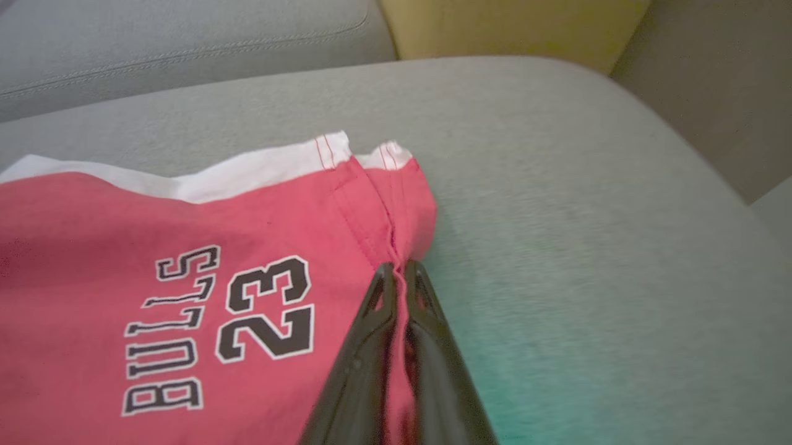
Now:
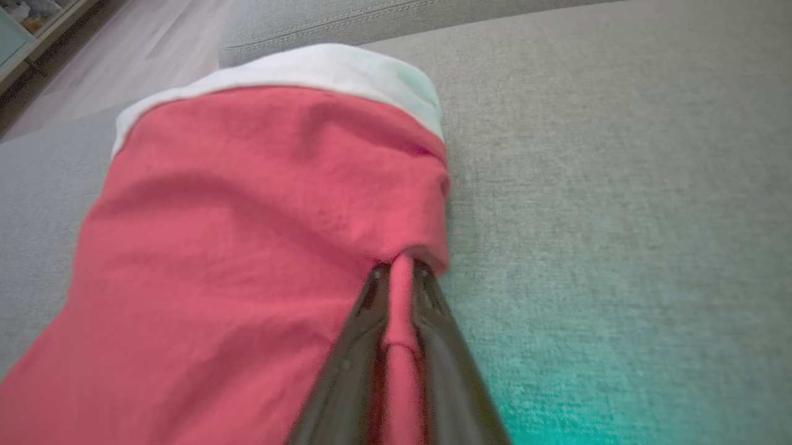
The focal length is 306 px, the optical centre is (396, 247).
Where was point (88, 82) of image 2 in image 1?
out of view
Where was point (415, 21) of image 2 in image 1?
[157, 82]
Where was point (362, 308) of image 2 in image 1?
on the gripper
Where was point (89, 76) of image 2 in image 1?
out of view
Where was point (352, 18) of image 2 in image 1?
[91, 77]
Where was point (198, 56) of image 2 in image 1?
out of view
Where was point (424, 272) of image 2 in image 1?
on the gripper
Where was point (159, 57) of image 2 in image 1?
out of view
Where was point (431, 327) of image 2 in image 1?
on the gripper
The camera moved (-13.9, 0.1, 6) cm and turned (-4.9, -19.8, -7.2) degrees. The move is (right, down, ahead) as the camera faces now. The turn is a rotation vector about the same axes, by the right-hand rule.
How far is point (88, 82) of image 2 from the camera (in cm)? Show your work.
Same point in image 1: out of view, so can't triangulate
Depth: about 149.1 cm
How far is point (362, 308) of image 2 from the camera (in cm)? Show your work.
Same point in image 1: it moves with the camera, so can't triangulate
Depth: about 8.2 cm
